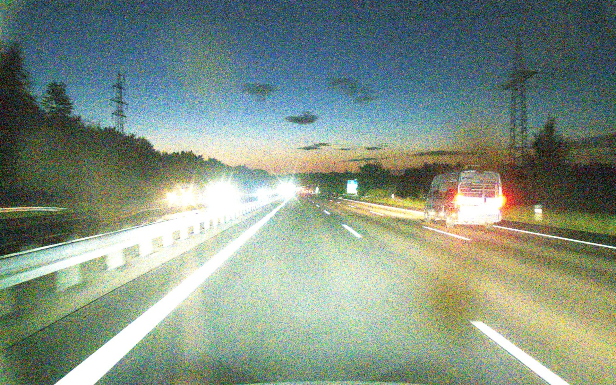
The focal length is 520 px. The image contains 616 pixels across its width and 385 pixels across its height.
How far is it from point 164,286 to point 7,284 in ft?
9.53

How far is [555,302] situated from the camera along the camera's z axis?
743 cm

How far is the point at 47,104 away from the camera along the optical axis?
65.4 metres

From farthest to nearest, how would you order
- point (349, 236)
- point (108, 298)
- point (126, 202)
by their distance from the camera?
point (126, 202)
point (349, 236)
point (108, 298)

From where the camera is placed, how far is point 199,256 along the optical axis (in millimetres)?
12028

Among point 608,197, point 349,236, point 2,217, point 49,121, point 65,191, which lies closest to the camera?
point 349,236

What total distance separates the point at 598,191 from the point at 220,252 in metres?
51.5

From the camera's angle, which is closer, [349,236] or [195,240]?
[195,240]

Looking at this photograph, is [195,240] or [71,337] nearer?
[71,337]

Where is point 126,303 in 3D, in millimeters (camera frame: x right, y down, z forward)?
(-2517, 1472, 7010)

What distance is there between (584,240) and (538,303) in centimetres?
1232

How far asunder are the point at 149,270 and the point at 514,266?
7552mm

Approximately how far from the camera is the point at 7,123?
47333mm

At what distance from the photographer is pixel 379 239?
56.0 ft

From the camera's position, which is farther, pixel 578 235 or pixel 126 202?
pixel 126 202

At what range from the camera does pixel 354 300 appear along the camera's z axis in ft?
24.2

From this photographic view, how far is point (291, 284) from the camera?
28.0 feet

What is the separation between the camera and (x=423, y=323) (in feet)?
20.2

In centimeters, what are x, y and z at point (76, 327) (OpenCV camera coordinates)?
(-262, 145, 573)

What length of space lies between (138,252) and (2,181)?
132ft

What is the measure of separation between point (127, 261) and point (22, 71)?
45.9 meters

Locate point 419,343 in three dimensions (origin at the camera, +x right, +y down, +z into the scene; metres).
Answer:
(1.10, 1.51, 5.34)

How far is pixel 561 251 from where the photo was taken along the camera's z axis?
14.4 metres
